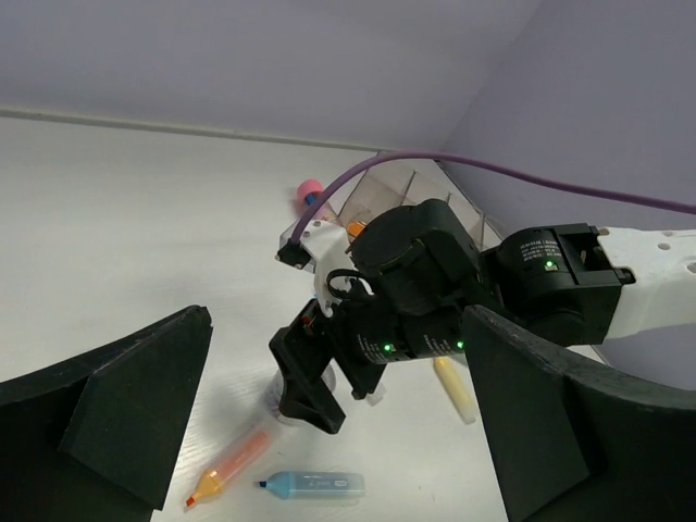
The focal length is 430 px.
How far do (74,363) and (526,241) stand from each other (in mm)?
267

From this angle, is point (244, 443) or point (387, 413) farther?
point (387, 413)

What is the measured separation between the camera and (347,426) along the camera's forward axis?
46.1 cm

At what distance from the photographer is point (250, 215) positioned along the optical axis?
0.61m

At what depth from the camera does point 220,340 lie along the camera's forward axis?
0.46 metres

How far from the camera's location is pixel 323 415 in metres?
0.35

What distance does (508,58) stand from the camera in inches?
36.54

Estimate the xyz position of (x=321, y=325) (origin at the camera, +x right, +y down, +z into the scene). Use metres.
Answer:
(-0.023, 0.046, 0.337)

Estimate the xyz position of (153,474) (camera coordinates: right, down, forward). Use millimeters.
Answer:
(-51, 54, 109)

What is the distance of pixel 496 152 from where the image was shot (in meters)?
0.97

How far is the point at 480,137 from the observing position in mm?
1003

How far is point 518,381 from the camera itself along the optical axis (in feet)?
0.33

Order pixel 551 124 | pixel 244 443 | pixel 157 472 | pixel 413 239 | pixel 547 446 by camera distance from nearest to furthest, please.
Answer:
1. pixel 547 446
2. pixel 157 472
3. pixel 413 239
4. pixel 244 443
5. pixel 551 124

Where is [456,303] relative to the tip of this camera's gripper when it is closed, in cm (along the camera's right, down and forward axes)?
(7.4, 0.8, 12.7)

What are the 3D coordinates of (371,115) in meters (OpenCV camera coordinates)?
(0.043, -0.322, 0.902)

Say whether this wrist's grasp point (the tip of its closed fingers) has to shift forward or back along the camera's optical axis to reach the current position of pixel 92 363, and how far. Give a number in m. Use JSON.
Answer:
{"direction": "back", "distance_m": 0.057}

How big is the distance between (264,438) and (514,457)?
34.6 cm

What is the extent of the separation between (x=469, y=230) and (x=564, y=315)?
605 mm

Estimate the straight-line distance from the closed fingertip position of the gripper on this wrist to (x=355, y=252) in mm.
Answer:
137

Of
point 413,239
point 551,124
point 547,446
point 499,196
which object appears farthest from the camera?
point 499,196

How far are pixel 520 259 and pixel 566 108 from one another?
28.34 inches

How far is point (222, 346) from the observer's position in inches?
18.06

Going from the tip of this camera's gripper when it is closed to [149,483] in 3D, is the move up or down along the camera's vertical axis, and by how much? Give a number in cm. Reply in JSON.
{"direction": "down", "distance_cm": 3.9}

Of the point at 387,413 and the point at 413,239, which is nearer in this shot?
the point at 413,239

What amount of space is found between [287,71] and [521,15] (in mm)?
516

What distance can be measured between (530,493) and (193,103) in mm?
745

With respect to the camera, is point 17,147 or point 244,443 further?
point 17,147
